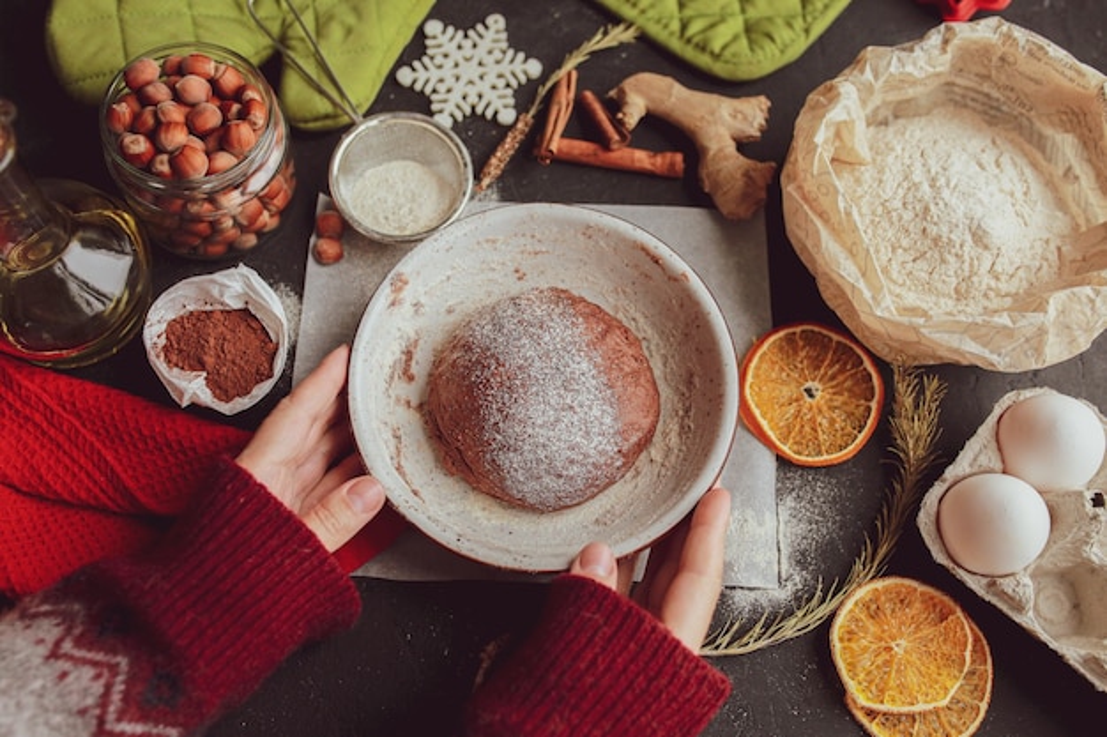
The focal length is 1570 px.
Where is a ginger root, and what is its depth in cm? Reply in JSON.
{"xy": [706, 135], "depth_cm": 73.8}
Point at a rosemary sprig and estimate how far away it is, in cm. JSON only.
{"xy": [886, 525], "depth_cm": 71.0}
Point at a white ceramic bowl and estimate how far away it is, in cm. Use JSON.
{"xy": [511, 271], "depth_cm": 71.5}
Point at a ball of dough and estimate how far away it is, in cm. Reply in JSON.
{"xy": [542, 400], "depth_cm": 66.9}
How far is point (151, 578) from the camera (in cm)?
62.2
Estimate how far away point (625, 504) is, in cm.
69.0
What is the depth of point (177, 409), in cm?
70.9
